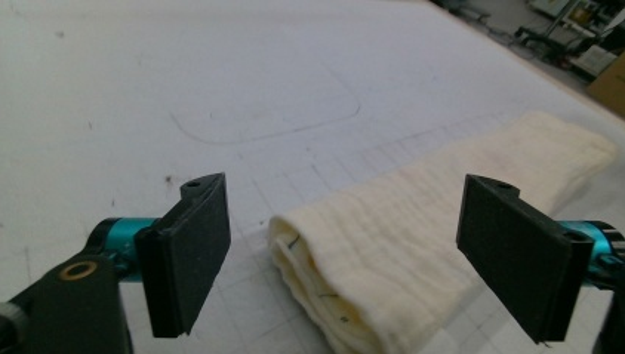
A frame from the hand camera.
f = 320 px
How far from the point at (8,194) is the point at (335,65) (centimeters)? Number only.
24.6

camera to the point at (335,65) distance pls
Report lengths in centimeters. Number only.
29.6

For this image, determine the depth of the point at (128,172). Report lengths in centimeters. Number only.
16.0

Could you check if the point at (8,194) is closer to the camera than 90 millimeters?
No

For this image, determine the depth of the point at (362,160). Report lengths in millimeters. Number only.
214

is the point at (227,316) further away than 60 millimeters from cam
Yes

